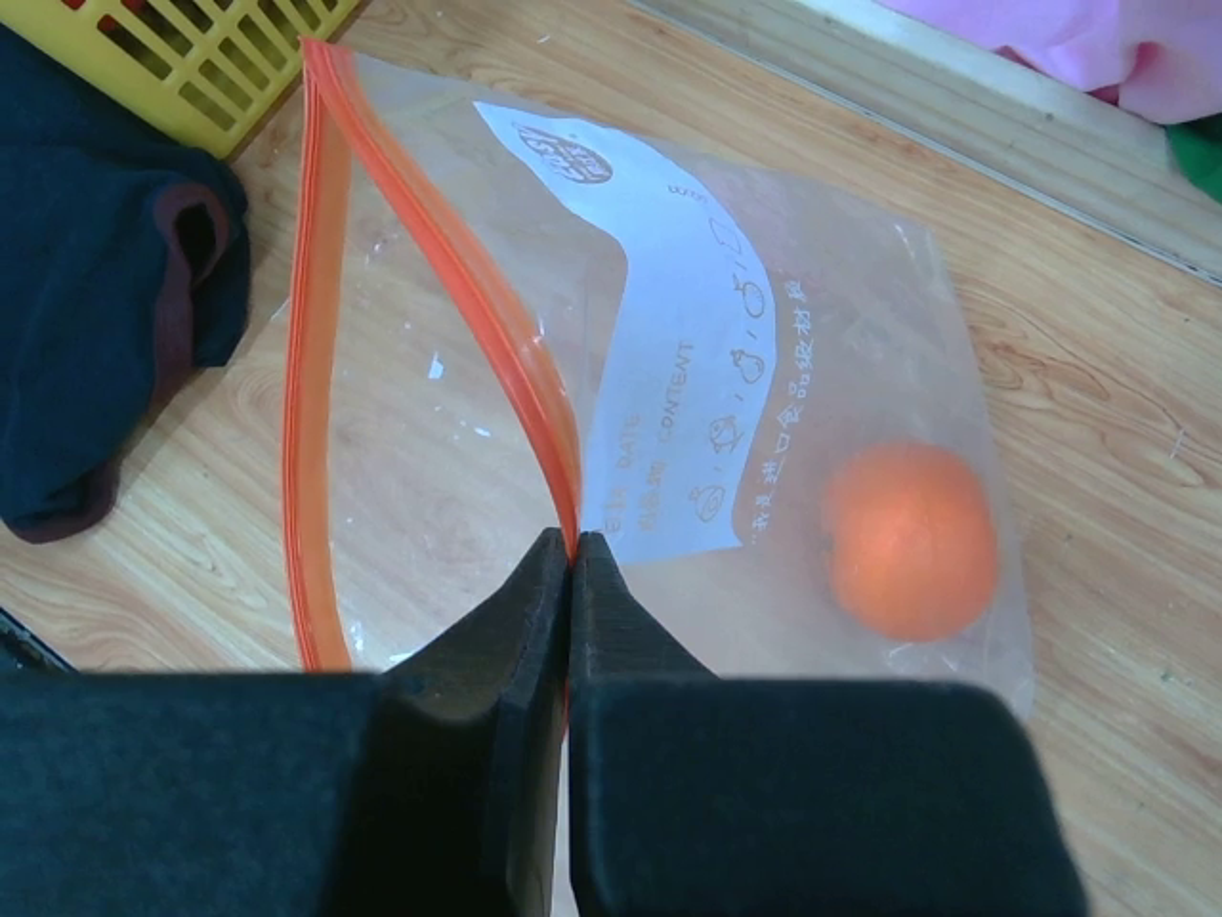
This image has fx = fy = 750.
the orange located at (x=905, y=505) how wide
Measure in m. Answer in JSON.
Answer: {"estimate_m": 0.068}
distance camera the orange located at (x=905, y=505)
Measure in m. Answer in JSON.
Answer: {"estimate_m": 0.297}
